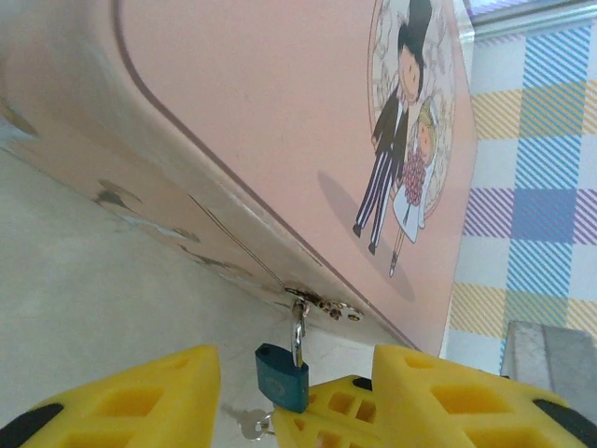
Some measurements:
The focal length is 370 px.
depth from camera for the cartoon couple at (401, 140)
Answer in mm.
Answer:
around 148 mm
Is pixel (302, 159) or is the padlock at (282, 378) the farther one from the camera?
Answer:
the padlock at (282, 378)
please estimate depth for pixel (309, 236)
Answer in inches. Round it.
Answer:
around 4 in
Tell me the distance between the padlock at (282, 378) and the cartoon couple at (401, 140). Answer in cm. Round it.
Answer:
around 11 cm
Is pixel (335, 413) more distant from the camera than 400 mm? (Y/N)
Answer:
N
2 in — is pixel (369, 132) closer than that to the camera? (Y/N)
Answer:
N
